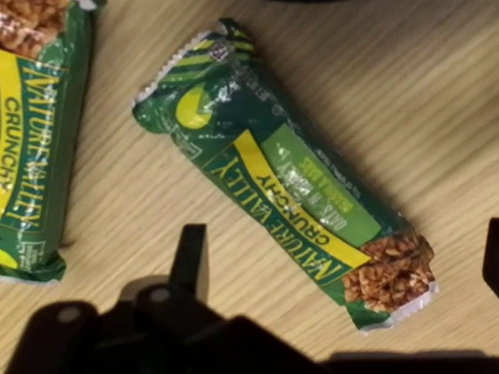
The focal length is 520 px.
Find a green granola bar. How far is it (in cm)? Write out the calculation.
Pixel: (281, 183)
Edge pixels: (171, 56), (415, 311)
Apparent span = √((415 − 171)² + (311 − 56)²) = 353 px
Actual span ≈ 13.3 cm
Depth = focal length × actual span / apparent span = 520 × 13.3 / 353 = 19.6 cm
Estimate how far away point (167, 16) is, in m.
0.187
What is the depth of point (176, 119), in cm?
18.1
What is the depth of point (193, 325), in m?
0.102
